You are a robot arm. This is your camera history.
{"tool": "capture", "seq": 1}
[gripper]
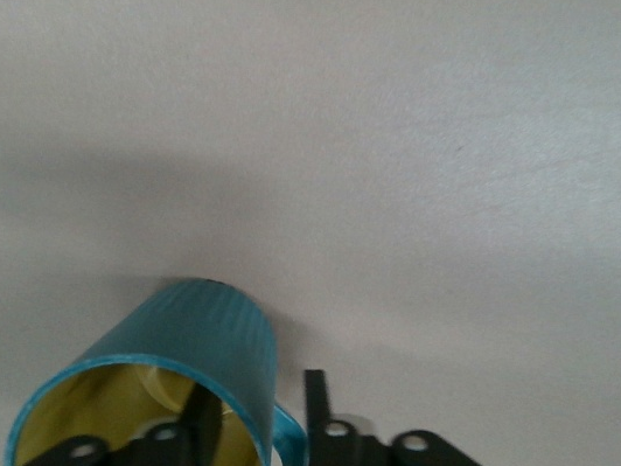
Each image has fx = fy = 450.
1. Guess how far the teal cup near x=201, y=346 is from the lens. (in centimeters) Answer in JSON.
{"value_cm": 14.6}
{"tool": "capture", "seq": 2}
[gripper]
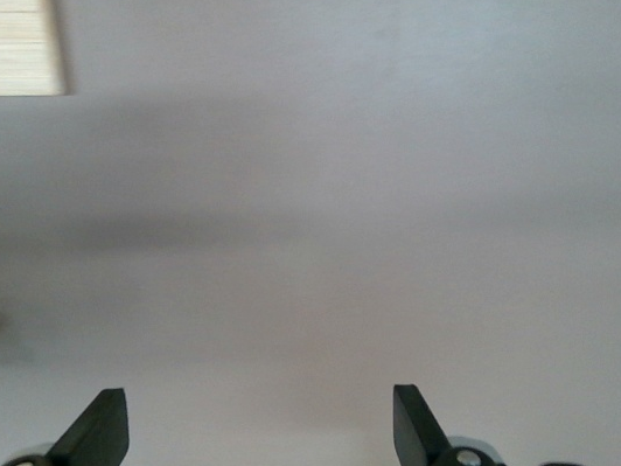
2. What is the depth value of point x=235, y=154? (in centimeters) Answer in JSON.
{"value_cm": 40.5}
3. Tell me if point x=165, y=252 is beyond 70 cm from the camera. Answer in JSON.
{"value": false}
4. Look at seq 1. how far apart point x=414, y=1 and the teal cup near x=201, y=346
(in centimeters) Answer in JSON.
{"value_cm": 17.1}
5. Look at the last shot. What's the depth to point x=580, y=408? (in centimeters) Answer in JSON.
{"value_cm": 52.7}
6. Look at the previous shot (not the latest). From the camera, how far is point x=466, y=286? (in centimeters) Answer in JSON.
{"value_cm": 22.3}
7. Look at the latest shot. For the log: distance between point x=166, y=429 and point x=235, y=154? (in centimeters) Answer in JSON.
{"value_cm": 32.2}
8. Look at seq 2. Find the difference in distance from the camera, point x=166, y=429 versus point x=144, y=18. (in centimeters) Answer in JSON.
{"value_cm": 13.9}
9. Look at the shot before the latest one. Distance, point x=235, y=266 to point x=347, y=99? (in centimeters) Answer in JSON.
{"value_cm": 9.4}
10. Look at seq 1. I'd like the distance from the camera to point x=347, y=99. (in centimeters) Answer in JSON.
{"value_cm": 20.6}
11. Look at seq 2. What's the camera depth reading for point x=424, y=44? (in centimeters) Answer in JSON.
{"value_cm": 38.5}
